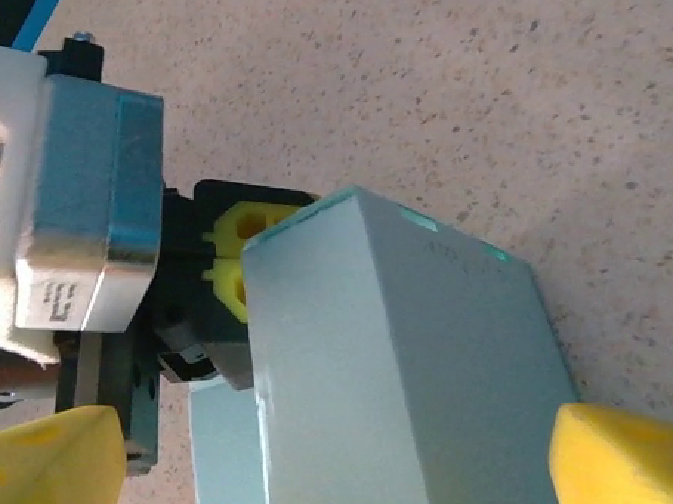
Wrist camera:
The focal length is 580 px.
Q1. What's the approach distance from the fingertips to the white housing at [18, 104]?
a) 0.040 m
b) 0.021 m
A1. a) 0.040 m

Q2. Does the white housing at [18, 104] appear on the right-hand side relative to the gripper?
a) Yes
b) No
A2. b) No

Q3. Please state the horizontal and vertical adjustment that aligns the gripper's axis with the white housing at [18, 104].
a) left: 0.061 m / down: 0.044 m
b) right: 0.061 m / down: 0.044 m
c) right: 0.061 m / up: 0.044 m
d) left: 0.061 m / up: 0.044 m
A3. d) left: 0.061 m / up: 0.044 m

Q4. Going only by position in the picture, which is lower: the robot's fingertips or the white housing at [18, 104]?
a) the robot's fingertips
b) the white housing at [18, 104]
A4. a) the robot's fingertips

